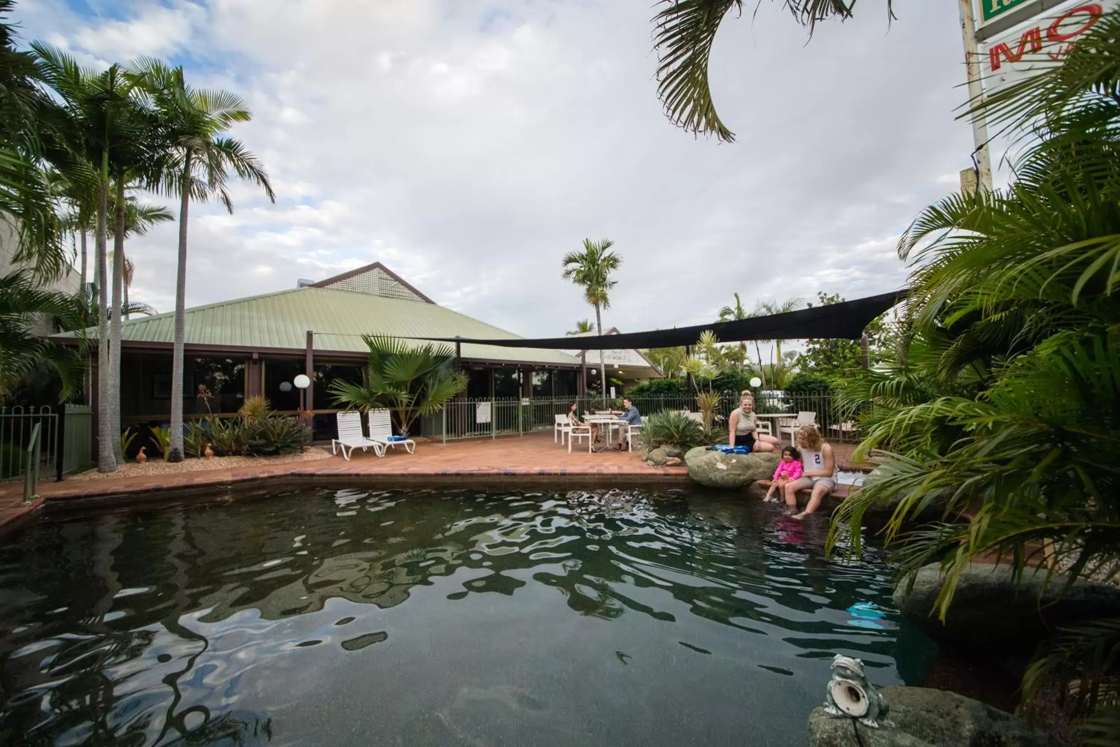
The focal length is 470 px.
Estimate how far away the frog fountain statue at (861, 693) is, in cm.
179.3
